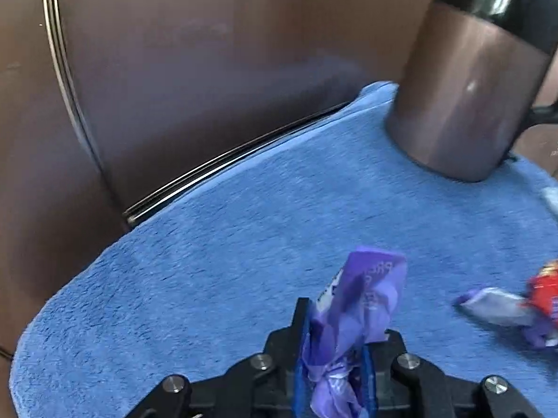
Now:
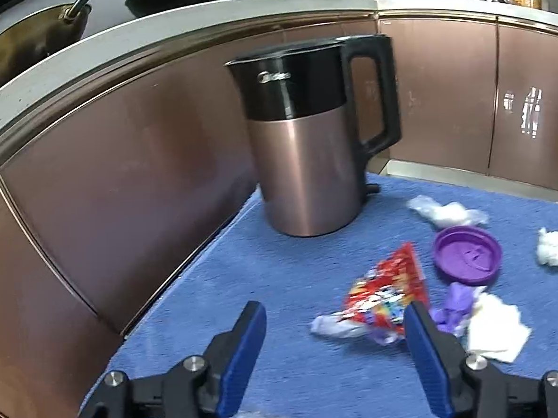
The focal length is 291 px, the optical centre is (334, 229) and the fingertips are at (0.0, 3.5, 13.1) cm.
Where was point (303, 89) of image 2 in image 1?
[528, 12]
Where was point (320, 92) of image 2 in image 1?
[540, 25]
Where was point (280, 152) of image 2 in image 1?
[460, 57]
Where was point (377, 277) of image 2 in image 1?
out of view
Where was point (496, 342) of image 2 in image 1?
out of view
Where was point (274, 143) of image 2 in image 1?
[460, 44]
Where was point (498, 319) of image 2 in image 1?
out of view
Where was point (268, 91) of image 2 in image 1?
out of view
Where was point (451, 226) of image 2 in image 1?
out of view
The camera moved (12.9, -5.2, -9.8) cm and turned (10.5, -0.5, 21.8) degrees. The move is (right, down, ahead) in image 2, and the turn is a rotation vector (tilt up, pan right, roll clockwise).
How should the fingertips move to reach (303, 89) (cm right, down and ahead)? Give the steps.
Match in image 1: (528, 12)
Lens distortion: too large to triangulate
Depth ≈ 28.5 cm
Right of the camera ≈ -3.4 cm
Down from the camera ≈ -15.1 cm
From the fingertips = (right, down, depth) - fingertips = (-3.4, -15.1, 28.5) - (0.0, 3.5, 13.1) = (-3.4, -18.6, 15.4) cm
Between the fingers? no
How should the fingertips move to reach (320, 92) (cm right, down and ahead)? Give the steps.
Match in image 1: (540, 25)
Lens distortion: too large to triangulate
Depth ≈ 29.6 cm
Right of the camera ≈ -1.6 cm
Down from the camera ≈ -15.2 cm
From the fingertips = (right, down, depth) - fingertips = (-1.6, -15.2, 29.6) - (0.0, 3.5, 13.1) = (-1.6, -18.7, 16.5) cm
Between the fingers? no
